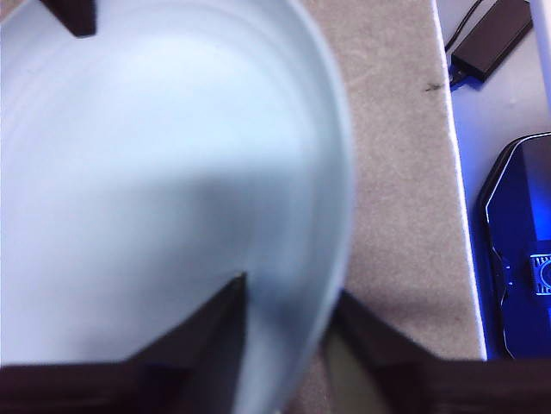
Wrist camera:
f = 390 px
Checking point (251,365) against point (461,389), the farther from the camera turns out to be point (251,365).
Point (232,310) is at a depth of 104 mm.
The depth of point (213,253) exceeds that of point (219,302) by 64 mm.
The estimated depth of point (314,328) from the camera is 122 mm.
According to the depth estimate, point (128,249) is 180 mm from the camera.
